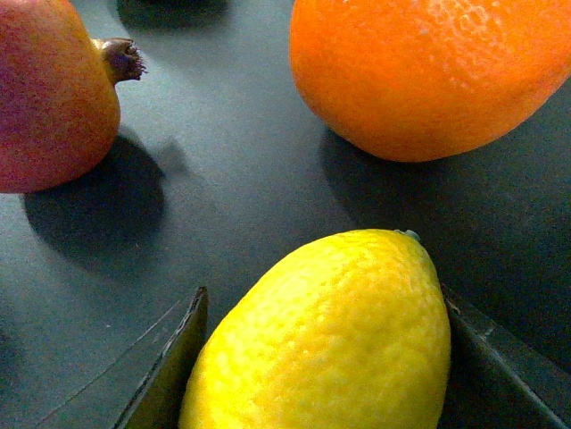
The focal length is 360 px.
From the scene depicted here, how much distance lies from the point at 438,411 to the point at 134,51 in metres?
0.15

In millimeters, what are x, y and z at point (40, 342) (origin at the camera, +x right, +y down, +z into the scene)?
(-83, 42, 119)

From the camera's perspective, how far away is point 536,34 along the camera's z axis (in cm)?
8.4

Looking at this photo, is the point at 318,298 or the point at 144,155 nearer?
the point at 318,298

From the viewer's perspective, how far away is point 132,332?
11.9 centimetres

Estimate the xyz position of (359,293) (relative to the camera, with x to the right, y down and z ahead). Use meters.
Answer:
(0.015, 0.015, 0.069)

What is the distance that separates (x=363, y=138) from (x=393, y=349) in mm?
74

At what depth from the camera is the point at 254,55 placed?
186 millimetres

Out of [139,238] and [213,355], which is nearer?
[213,355]

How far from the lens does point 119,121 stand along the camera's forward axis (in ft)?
0.46

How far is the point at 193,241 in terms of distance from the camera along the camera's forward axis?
13.5 centimetres

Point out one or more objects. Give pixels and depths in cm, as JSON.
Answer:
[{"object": "yellow lemon", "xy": [330, 332], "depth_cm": 6.5}, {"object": "orange", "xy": [428, 72], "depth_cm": 8.9}, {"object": "pomegranate", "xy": [45, 99], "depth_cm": 10.8}]

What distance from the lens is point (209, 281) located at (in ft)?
0.42

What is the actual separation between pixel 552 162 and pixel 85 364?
0.627 feet

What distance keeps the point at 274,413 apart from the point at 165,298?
0.08 metres

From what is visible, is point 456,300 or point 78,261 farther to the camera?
point 78,261

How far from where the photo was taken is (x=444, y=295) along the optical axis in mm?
90

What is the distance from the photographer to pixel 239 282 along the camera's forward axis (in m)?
0.13
